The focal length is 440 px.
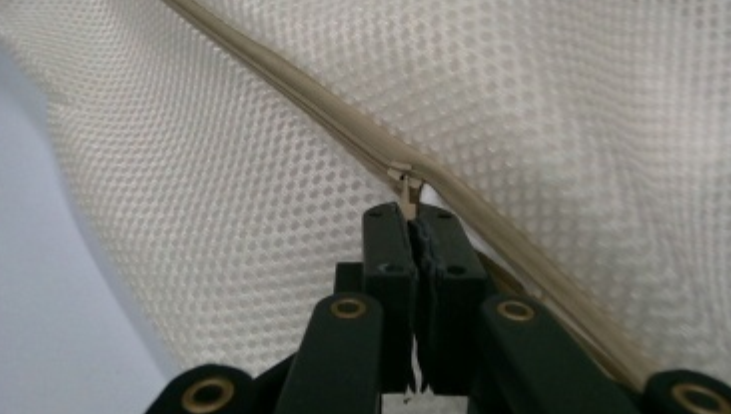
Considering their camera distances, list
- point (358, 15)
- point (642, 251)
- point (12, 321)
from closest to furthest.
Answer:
point (642, 251)
point (358, 15)
point (12, 321)

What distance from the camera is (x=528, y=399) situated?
0.172 feet

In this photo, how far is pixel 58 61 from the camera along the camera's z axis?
18.9 cm

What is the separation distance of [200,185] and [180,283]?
34 mm

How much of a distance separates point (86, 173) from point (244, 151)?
0.246ft

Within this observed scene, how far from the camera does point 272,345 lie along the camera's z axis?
0.109m

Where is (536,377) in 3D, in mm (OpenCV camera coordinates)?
(21, 21, 54)

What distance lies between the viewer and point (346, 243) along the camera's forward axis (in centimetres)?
11.6

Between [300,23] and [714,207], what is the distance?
0.396 ft

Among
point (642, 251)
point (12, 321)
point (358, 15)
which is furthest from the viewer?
point (12, 321)

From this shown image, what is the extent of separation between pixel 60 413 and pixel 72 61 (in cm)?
14.3

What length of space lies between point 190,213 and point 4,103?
14.4 centimetres

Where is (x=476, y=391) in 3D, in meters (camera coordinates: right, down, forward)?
(0.018, 0.031, 0.072)

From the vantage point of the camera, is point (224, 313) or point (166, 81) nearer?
point (224, 313)

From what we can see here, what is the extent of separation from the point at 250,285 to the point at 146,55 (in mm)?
115

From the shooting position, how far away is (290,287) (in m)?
0.115

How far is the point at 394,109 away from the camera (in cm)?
10.6

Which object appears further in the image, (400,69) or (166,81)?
(166,81)

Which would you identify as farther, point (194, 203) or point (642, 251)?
point (194, 203)

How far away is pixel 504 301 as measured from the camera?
0.070m

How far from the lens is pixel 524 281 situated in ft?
0.309

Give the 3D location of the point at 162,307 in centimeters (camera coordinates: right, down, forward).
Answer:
(-6.1, 3.0, 13.0)

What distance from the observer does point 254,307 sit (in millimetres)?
115
